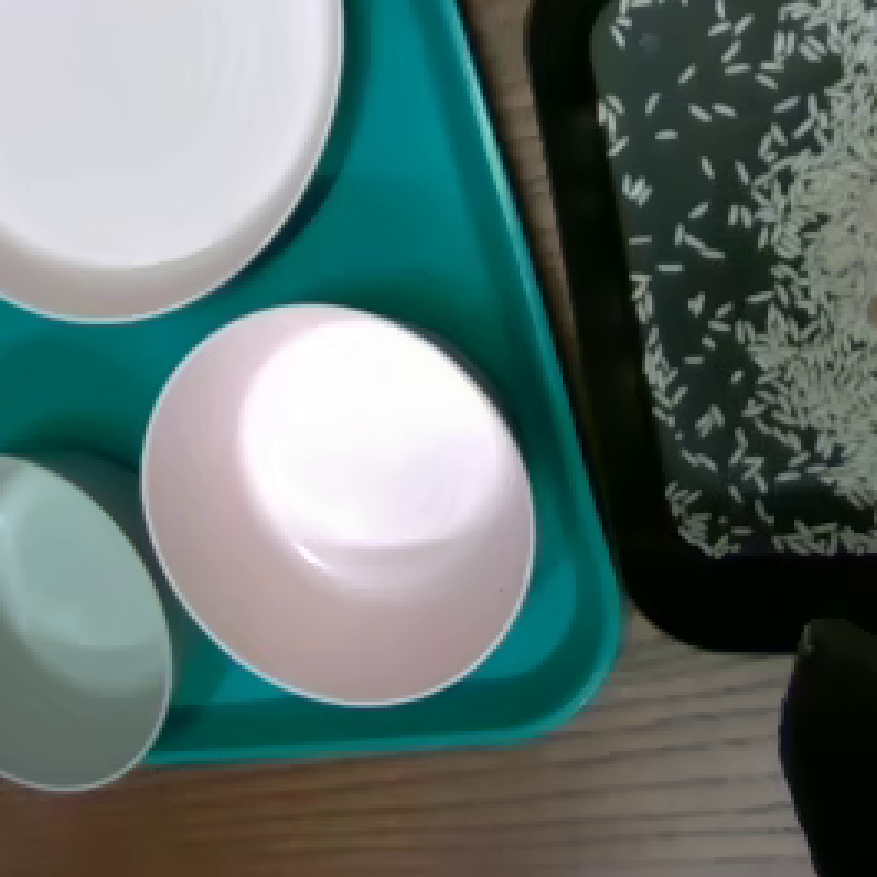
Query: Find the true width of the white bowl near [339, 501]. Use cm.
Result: 12.7 cm
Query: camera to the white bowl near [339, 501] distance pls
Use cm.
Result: 35.2 cm
